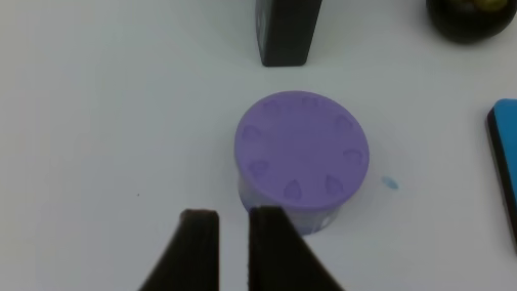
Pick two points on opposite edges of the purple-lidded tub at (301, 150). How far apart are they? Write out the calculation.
Physical size ≈ 7.4 cm
Edge pixels: (237, 131), (359, 186)
Apparent size = √((359 − 237)² + (186 − 131)²) = 134 px
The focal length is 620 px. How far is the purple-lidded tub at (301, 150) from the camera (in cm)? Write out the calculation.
Depth = focal length × physical size ÷ apparent size = 620 × 7.4 ÷ 134 = 34.2 cm
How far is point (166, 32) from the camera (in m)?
0.467
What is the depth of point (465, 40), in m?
0.469
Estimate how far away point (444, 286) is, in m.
0.360
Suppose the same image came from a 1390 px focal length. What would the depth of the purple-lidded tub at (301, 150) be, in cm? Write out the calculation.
Depth = focal length × physical size ÷ apparent size = 1390 × 7.4 ÷ 134 = 76.8 cm
